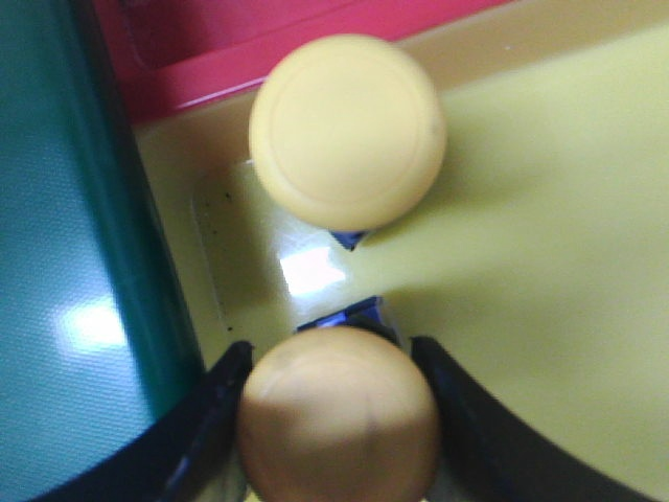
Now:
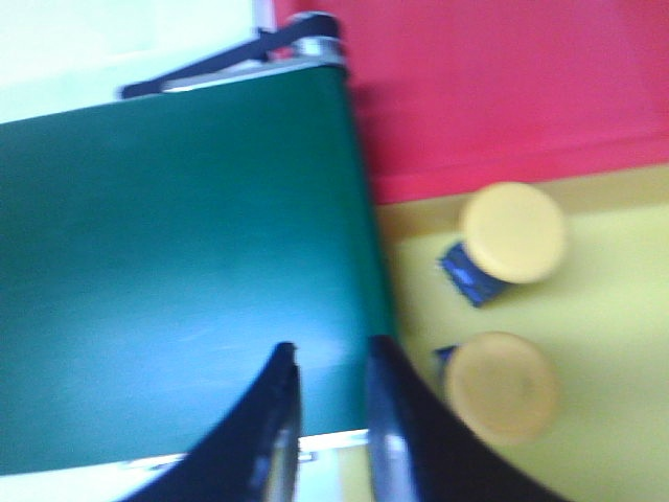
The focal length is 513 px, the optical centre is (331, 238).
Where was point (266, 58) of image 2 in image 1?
out of view
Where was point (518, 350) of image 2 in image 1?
[365, 359]
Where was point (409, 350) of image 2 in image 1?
[272, 324]
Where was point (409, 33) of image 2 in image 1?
out of view
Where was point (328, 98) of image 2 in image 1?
out of view
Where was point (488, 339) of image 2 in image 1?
[311, 345]
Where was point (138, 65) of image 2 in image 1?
out of view
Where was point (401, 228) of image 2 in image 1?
[230, 145]
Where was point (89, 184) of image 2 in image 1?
out of view
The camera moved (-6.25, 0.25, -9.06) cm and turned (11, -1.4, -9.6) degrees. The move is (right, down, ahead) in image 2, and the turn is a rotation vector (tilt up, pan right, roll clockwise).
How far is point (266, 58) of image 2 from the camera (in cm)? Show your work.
Match in image 1: out of view, so can't triangulate
Depth ≈ 23.7 cm
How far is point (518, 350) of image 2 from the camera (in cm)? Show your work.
Match in image 1: (365, 359)
Lens distortion: small
With the camera's turn undone = (365, 359) rotated by (-11, 1.4, 9.6) degrees = (350, 475)
Parallax in x = 350 − 518 = -168 px
Pixels from centre = 350 − 331 = 19 px
Depth = (focal length × move right − pixels from centre × move ahead) / parallax = (513 × (-6.25) − 19 × (-9.06)) / (-168) = (-3206.25 − (-172.14)) / (-168) = -3034.11 / (-168) = 18.1 cm
